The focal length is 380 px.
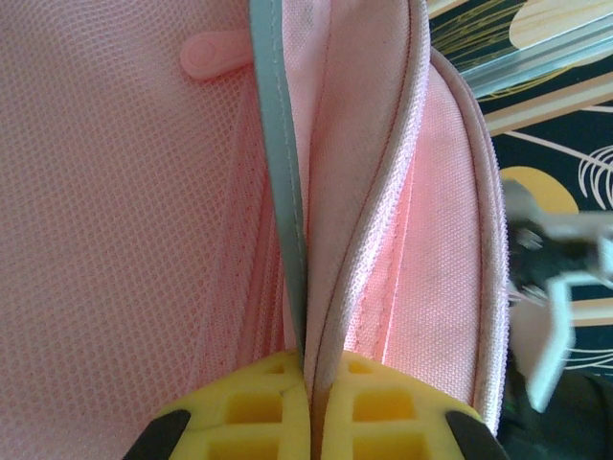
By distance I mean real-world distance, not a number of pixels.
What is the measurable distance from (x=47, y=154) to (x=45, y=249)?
3.8cm

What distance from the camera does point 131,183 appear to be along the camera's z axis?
0.144 metres

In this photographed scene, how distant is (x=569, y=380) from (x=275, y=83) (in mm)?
170

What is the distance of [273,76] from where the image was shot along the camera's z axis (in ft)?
0.328

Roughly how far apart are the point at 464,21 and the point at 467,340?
0.558m

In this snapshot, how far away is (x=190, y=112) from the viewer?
0.153 metres

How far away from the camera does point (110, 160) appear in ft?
0.479

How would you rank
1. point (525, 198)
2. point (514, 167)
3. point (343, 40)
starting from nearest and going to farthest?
1. point (343, 40)
2. point (525, 198)
3. point (514, 167)

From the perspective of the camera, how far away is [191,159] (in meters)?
0.148

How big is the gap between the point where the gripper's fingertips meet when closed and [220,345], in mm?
43

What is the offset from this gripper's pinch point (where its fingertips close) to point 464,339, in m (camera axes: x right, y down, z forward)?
(0.042, -0.005, 0.009)

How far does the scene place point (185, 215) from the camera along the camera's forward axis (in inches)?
5.59

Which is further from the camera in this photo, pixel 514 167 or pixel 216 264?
pixel 514 167

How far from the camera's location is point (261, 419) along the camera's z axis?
0.233 feet

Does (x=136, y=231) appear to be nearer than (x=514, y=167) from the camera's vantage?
Yes

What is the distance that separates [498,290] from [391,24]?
78 millimetres

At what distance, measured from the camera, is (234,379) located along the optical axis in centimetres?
7.5

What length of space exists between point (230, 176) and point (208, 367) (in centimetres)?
6.8

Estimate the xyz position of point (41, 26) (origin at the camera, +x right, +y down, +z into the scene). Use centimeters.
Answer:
(-10.7, -8.3, 15.2)

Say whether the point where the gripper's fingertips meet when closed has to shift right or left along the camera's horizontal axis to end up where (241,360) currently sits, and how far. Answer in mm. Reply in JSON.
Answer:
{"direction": "left", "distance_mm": 21}

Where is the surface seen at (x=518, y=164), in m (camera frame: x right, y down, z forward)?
(0.382, -0.121, 0.671)

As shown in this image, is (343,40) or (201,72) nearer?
(343,40)

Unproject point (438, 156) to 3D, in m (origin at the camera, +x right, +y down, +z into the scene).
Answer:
(0.042, -0.024, 0.119)

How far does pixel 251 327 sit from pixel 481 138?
0.312ft

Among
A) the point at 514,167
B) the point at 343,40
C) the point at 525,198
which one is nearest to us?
the point at 343,40

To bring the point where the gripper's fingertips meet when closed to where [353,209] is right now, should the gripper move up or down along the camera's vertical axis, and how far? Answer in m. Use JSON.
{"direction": "up", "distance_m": 0.039}

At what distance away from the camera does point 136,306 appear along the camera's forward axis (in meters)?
0.132
